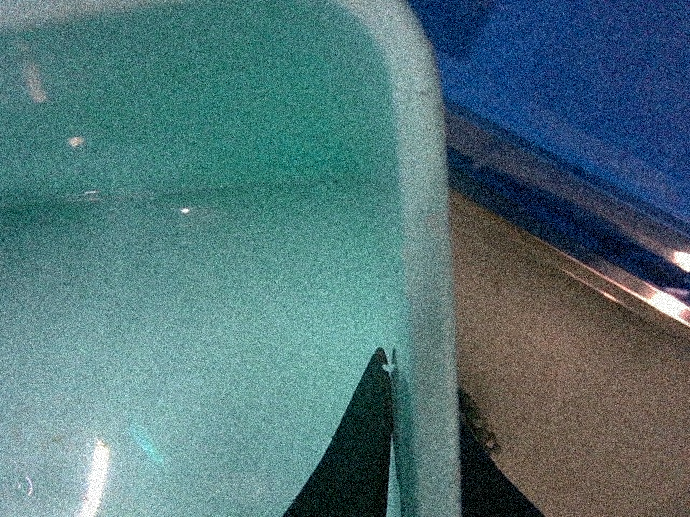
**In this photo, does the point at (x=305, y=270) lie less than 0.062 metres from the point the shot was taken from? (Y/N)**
N

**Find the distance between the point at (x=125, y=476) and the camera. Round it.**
around 0.16 metres

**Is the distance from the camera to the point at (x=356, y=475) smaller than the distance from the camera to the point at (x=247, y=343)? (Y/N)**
Y

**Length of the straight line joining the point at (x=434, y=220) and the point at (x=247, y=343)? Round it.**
around 0.10 metres

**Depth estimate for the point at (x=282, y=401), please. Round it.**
around 0.14 metres

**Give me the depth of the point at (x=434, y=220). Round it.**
around 0.06 metres

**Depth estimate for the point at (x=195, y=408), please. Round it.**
around 0.15 metres

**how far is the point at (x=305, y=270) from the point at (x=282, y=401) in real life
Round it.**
around 0.04 metres

